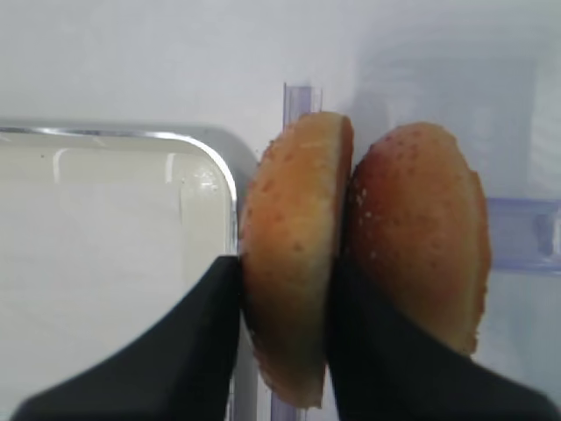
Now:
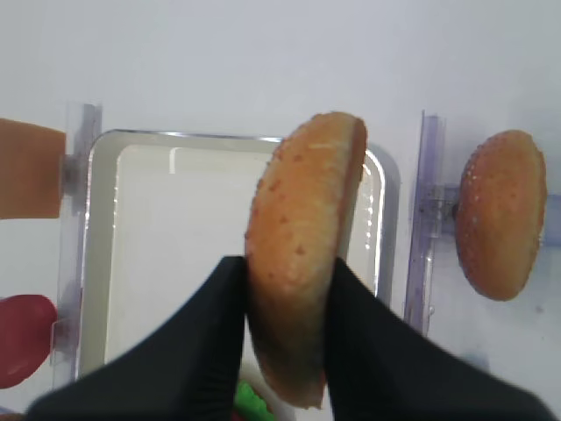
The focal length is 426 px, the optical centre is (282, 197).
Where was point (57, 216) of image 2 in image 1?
out of view
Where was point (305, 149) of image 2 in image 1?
moved
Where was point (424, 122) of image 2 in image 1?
[289, 93]
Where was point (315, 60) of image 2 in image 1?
out of view
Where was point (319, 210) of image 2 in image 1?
moved
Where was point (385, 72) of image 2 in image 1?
[225, 17]
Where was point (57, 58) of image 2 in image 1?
out of view
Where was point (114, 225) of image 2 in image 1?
out of view
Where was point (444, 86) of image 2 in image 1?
[313, 40]
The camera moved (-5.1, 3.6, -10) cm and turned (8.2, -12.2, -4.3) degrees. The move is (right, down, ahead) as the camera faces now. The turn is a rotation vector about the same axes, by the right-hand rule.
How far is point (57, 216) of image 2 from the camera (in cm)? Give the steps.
Same point in image 1: out of view, so can't triangulate
Estimated depth ~ 40.5 cm
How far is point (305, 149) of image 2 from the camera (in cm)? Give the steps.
Same point in image 1: it moved, so can't triangulate
Estimated depth ~ 11.7 cm
